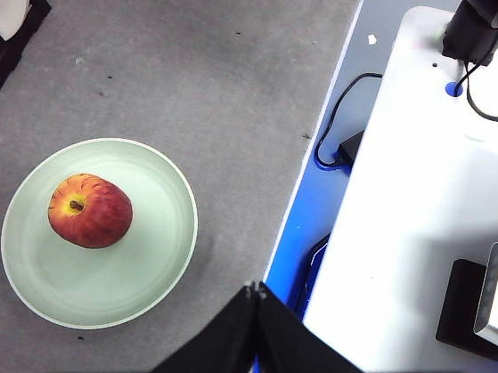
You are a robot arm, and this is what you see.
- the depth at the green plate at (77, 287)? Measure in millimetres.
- 419 millimetres
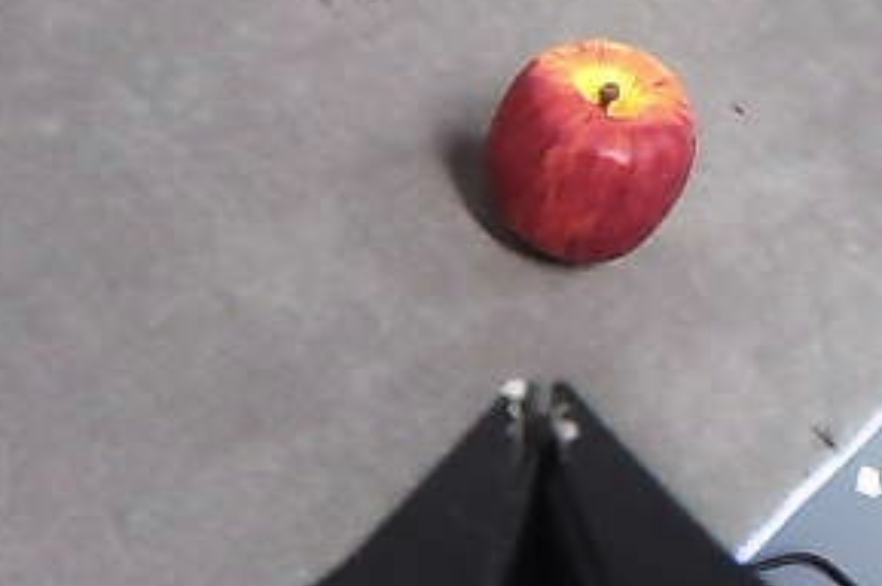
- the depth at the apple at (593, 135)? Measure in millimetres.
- 448 millimetres
